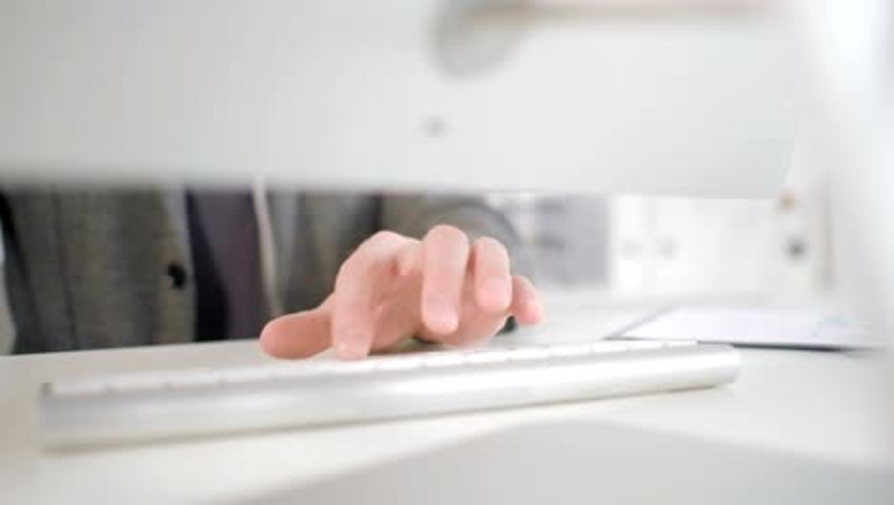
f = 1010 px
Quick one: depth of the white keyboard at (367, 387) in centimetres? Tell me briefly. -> The camera is 39.1 cm from the white keyboard at (367, 387).
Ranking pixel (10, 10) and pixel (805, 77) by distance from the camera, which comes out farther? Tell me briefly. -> Pixel (10, 10) is the more distant one.
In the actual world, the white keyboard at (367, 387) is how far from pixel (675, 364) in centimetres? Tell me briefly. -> I'd say 13.9 cm.
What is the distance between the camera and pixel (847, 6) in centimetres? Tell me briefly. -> Maybe 24.8 cm.
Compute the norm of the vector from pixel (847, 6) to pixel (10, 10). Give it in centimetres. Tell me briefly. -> It's about 23.1 cm.
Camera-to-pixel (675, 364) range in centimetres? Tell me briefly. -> Roughly 43.9 cm.
